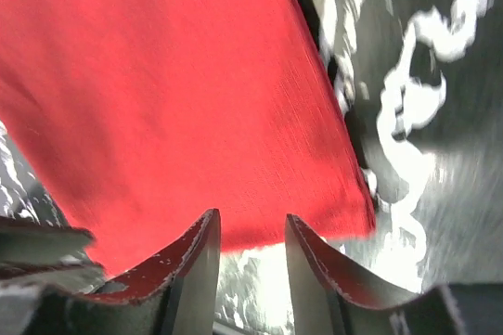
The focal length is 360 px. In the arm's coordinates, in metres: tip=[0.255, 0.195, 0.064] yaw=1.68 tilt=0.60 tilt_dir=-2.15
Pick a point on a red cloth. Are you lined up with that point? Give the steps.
Red cloth: at (155, 79)
Where the gripper would land if lowered straight down: (298, 166)
Error right in the image ≈ -0.088 m
Error up in the image ≈ 0.037 m
Image right, in the arm's axes = (cos(yaw), sin(yaw)) = (cos(1.68), sin(1.68)) = (-0.109, 0.994)
Image up, in the arm's axes = (-sin(yaw), cos(yaw)) = (-0.994, -0.109)
Move = error right · image right + error up · image up = -0.088 · (-0.109, 0.994) + 0.037 · (-0.994, -0.109) = (-0.027, -0.092) m
Target = tip + move = (0.255, 0.195) + (-0.027, -0.092) = (0.228, 0.103) m
Length of the move = √((-0.027)² + (-0.092)²) = 0.096 m
Lined up (within 0.02 m)? 0.096 ≥ 0.02, so no
